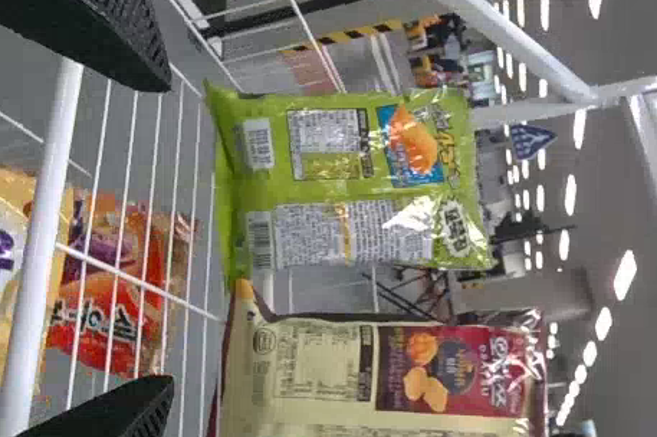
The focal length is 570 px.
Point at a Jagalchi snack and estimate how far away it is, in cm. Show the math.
Location: (409, 410)
Edges: (225, 391), (544, 408)
Span in the image = sqrt((544 - 225)^2 + (408 - 391)^2) = 319 px
Actual span ≈ 23.3 cm
Distance from the camera = focal length * actual span / span in the image = 570 * 23.3 / 319 = 41.6 cm
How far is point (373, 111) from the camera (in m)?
0.47
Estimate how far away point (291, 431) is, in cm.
36.4
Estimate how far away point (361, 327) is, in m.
0.40
